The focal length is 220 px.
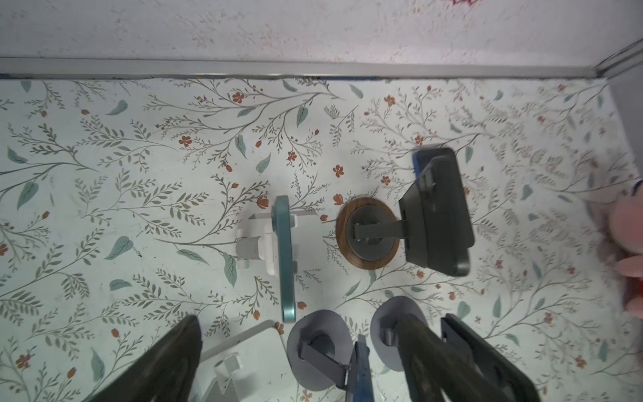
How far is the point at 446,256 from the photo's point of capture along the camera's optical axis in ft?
0.444

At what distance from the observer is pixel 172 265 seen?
0.271 m

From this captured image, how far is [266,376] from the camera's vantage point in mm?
260

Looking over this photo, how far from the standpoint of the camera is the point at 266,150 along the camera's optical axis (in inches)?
12.39

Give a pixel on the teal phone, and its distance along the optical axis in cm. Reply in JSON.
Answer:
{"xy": [285, 261], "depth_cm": 12.6}

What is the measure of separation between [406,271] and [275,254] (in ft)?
0.720

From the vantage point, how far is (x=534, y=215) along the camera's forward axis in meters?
0.371

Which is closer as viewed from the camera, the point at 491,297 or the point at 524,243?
the point at 491,297

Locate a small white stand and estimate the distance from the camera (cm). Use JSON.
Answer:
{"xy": [257, 240], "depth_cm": 21.8}

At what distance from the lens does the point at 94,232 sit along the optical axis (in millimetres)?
263

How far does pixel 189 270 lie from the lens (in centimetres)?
27.3

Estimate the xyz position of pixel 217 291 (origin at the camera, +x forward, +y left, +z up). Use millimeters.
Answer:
(274, 103, -106)

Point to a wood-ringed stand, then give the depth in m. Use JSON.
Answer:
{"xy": [368, 233], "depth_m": 0.279}

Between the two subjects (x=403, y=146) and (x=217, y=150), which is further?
(x=403, y=146)

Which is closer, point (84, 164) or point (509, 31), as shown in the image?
point (84, 164)

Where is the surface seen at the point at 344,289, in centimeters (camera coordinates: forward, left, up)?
(30.0, -5.6, -11.3)

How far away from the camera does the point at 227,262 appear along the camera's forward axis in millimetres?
281

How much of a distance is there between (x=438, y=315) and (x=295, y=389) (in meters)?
0.213

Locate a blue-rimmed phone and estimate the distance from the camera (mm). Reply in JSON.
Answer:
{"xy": [357, 372], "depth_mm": 177}

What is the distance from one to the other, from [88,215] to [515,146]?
64.5 cm

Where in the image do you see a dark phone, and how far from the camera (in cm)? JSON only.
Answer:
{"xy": [452, 226], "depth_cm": 13.0}

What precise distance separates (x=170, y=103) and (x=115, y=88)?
0.228 ft

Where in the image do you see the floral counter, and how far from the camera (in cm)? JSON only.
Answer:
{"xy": [139, 156], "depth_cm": 28.6}
